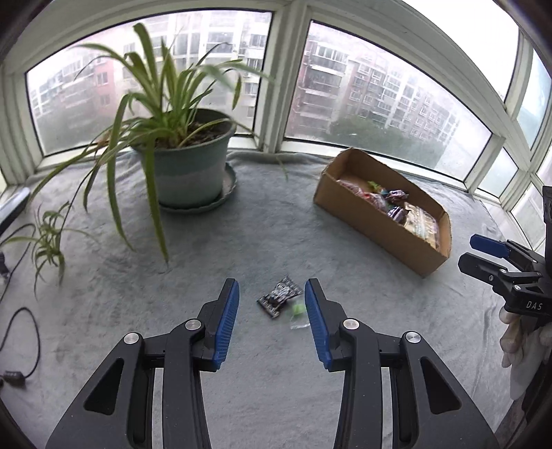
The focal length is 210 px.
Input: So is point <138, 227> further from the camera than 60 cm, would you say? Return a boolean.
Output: False
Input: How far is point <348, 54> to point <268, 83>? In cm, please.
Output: 19.0 cm.
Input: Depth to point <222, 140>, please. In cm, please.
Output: 23.2 cm.
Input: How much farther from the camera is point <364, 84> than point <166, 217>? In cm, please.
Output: 7.3 cm.
